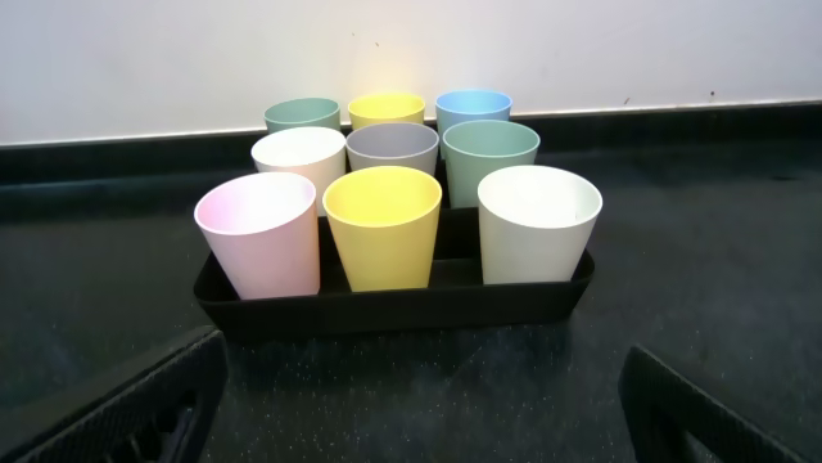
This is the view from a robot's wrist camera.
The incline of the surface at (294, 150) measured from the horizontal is 43°.
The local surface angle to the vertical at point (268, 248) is 5°.
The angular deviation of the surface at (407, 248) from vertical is 7°.
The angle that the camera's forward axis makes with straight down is 55°.
